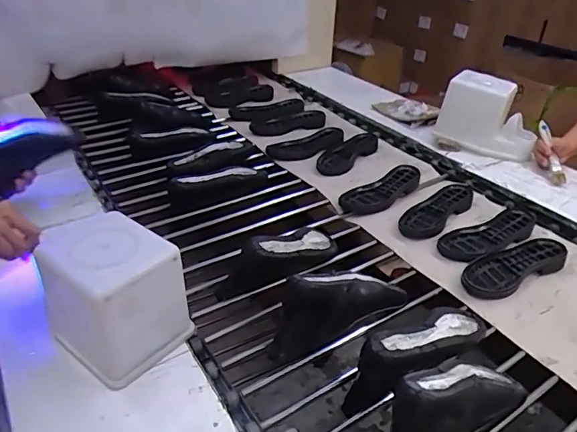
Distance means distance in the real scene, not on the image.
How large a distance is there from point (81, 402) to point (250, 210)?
0.560 meters

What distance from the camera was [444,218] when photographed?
103.2 cm

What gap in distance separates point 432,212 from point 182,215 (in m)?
0.554

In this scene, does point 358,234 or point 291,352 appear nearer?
point 291,352

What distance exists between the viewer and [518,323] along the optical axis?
791 millimetres

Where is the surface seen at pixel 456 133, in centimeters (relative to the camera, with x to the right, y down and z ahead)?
(45.2, -22.3, 128.1)

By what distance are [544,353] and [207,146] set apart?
0.851m

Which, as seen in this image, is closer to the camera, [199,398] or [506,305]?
[199,398]

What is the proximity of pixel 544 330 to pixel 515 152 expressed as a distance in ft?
1.925

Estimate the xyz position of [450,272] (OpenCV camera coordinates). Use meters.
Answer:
(0.310, 0.108, 0.906)

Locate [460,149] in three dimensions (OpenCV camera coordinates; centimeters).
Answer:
(46.5, -18.0, 128.0)

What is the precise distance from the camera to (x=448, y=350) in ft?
2.215

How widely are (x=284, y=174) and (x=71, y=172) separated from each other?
0.516 metres

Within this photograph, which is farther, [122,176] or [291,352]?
[122,176]

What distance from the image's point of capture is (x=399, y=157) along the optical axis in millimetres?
1312

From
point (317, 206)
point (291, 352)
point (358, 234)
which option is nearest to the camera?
point (291, 352)

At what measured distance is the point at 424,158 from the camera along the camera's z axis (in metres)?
1.313

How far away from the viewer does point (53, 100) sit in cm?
159.1

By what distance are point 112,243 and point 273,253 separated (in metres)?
0.270

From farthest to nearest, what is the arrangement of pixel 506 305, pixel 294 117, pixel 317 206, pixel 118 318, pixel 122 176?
pixel 294 117
pixel 122 176
pixel 317 206
pixel 506 305
pixel 118 318

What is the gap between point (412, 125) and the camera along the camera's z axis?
4.605 feet

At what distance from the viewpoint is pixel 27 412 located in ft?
1.952

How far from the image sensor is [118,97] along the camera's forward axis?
1.498 metres
